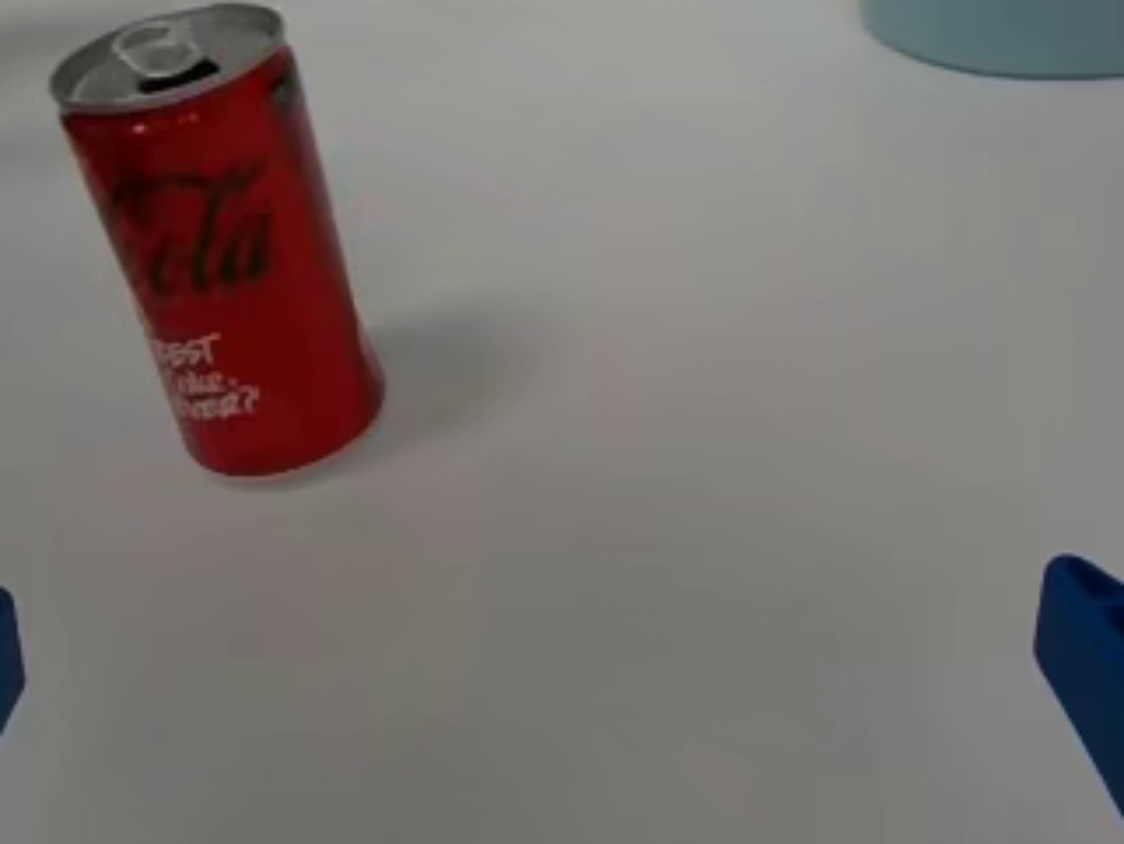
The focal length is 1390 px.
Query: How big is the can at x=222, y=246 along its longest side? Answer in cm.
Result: 11.0 cm
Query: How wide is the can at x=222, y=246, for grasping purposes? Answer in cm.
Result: 4.7 cm
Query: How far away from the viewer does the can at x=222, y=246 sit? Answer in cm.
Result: 29.4 cm
